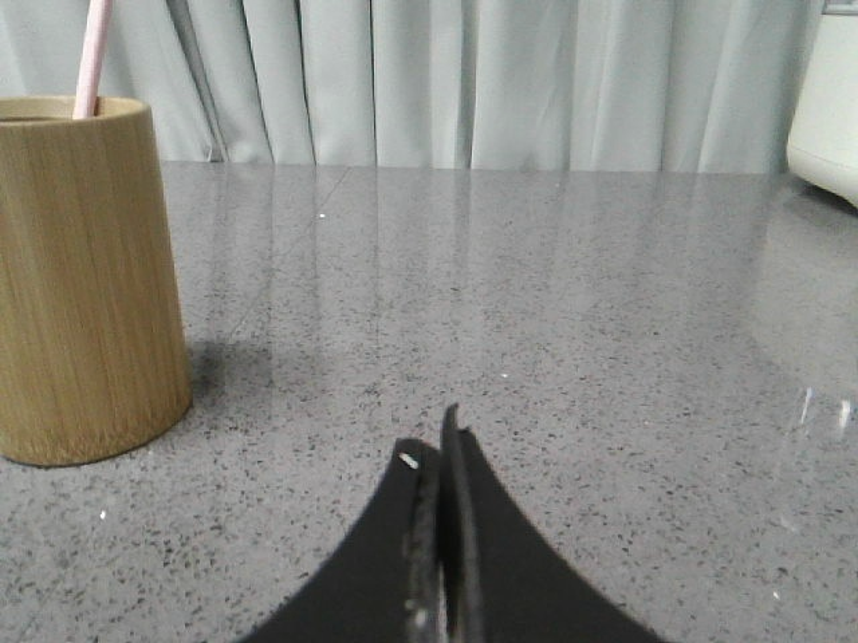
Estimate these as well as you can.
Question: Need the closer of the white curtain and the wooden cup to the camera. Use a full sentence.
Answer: For the white curtain versus the wooden cup, closer to the camera is the wooden cup.

